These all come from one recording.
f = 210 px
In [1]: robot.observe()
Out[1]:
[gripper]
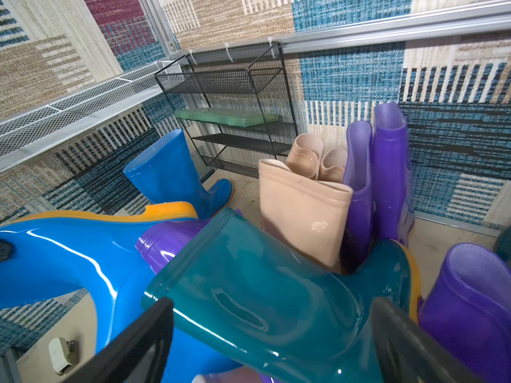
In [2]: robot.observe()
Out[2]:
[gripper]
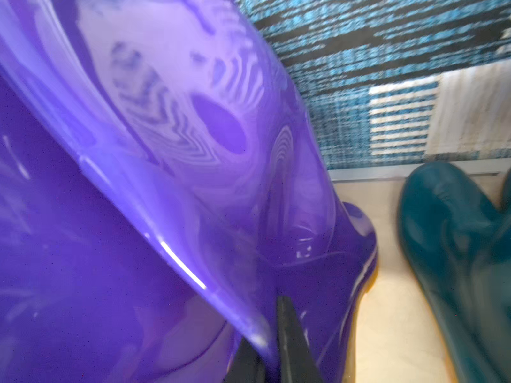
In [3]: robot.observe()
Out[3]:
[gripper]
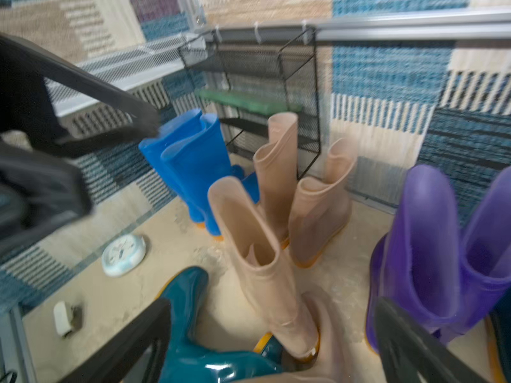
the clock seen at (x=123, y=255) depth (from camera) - 58.5 cm.
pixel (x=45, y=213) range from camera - 8.4 cm.
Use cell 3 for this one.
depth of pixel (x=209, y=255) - 56.7 cm.
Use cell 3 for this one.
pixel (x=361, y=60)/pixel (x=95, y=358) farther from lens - Pixel (x=361, y=60).
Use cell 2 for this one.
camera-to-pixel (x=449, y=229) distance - 16.6 cm.
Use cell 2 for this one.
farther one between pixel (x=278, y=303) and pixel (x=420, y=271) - Pixel (x=420, y=271).
